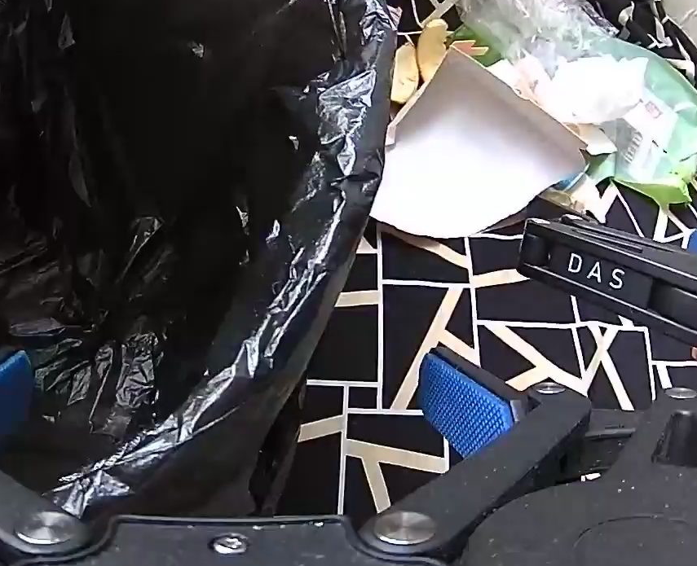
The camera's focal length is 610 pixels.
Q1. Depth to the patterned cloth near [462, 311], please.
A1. It's roughly 39.5 cm from the lens.

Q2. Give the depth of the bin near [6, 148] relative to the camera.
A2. Around 31.1 cm.

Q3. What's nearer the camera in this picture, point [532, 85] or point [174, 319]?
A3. Point [174, 319], by the look of it.

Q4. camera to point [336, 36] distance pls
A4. About 18.9 cm from the camera.

